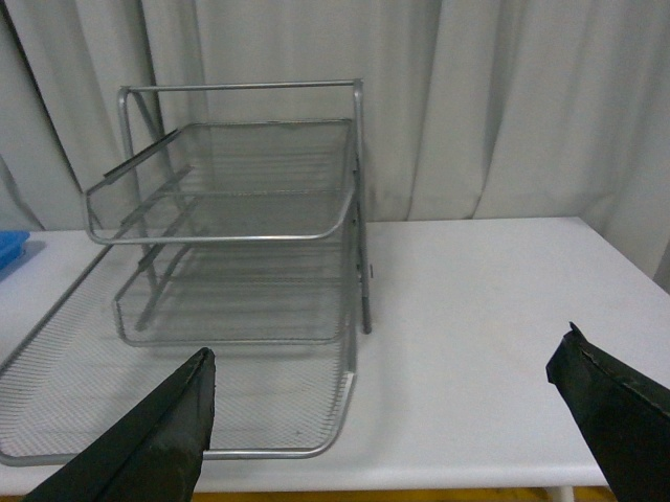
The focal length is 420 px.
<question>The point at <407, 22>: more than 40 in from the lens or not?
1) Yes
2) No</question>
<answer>2</answer>
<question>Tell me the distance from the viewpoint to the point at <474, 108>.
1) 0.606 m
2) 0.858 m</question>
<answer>1</answer>
